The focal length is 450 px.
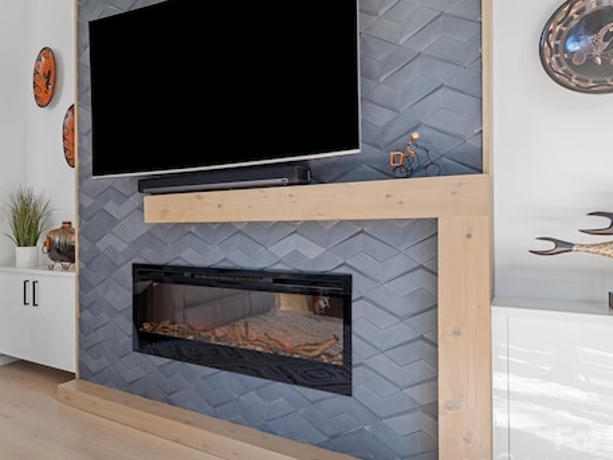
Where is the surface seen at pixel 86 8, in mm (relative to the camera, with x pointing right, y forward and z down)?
(-1287, 2477, -1294)

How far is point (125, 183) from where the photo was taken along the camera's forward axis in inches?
92.6

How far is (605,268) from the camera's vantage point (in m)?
1.68

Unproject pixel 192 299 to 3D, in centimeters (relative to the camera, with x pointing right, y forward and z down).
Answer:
(-57, 220, 35)

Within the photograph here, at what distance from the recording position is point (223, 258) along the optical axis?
2.06 meters

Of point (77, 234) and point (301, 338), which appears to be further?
point (77, 234)

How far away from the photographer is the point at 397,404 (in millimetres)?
1685

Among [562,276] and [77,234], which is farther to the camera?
[77,234]

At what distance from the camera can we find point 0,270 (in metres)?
2.95

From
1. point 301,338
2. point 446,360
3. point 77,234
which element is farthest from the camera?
point 77,234

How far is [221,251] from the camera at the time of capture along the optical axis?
2.07 meters

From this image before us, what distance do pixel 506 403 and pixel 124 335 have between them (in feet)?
6.00

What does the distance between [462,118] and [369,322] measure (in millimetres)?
806

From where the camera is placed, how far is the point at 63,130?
3.00 metres

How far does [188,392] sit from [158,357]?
0.24 m

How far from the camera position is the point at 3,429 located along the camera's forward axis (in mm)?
2063

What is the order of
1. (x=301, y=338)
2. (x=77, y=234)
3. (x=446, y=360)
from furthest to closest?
(x=77, y=234) → (x=301, y=338) → (x=446, y=360)

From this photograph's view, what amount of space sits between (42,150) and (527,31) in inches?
123

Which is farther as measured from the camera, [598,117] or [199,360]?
[199,360]

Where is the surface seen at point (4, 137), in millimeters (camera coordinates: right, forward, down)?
(-2223, 3086, -681)

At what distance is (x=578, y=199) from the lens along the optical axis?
1718 millimetres

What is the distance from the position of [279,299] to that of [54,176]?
2.18 metres

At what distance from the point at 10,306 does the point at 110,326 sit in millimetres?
1076
